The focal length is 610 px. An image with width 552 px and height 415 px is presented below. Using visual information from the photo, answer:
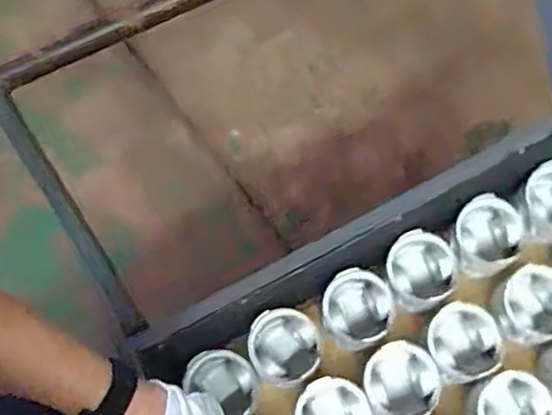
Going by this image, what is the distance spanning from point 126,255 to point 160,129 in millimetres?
362

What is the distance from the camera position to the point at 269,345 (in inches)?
37.27

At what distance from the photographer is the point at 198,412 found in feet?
1.845

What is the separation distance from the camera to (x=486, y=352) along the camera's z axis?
917mm

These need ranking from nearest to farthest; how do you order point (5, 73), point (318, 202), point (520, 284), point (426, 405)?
point (5, 73) → point (426, 405) → point (520, 284) → point (318, 202)

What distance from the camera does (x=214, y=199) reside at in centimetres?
170.6

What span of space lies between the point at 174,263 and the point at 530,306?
964 millimetres

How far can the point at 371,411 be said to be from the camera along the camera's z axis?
0.859 meters

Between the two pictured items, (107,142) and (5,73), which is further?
(107,142)

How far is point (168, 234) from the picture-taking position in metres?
1.679

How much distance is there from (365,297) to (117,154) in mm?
984

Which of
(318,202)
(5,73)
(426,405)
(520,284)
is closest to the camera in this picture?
(5,73)

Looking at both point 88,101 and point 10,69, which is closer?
point 10,69

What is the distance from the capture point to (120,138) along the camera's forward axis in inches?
67.27

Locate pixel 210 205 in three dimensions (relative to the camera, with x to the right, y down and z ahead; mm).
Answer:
(-183, -6, 1703)

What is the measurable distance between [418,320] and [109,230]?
928mm

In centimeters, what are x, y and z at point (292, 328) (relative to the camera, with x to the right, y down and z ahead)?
(2.5, 18.5, 93.5)

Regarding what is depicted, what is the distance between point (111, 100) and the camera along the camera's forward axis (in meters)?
1.709

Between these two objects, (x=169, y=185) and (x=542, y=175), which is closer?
(x=542, y=175)

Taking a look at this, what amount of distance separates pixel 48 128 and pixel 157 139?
291 millimetres

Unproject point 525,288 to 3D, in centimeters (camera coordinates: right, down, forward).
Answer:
(39.2, 12.7, 96.1)

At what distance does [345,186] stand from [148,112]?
23.10 inches

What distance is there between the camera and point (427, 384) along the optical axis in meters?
0.885
